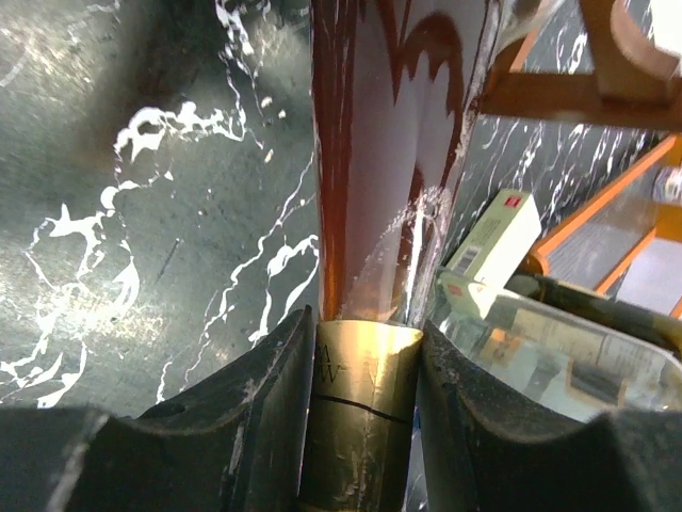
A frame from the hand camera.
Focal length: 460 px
estimated depth of pixel (162, 212): 0.230 meters.
pixel (15, 461) depth from viewpoint: 0.032 meters.
pixel (206, 246) depth value: 0.250 meters.
range to pixel (631, 254): 0.762 meters.
distance camera to pixel (325, 353): 0.122 meters.
pixel (385, 281) depth from viewpoint: 0.126 meters.
